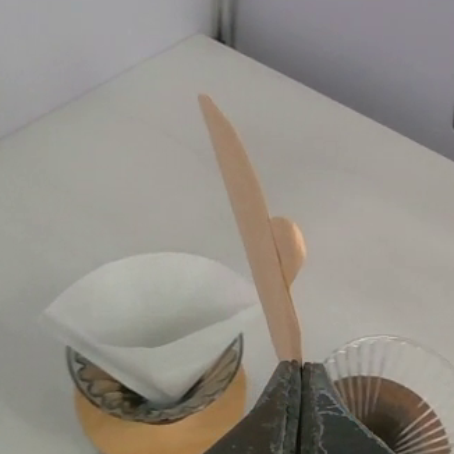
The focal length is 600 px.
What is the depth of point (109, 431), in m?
0.400
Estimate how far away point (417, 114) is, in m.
0.861
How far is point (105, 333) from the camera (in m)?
0.387
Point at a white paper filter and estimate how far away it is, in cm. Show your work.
Position in the image: (155, 312)
Opposite edges: (100, 366), (204, 258)
Apparent size = √((204 − 100)² + (366 − 258)²) = 150 px
True size ≈ 9.7 cm
Depth = focal length × true size / apparent size = 600 × 9.7 / 150 = 38.8 cm
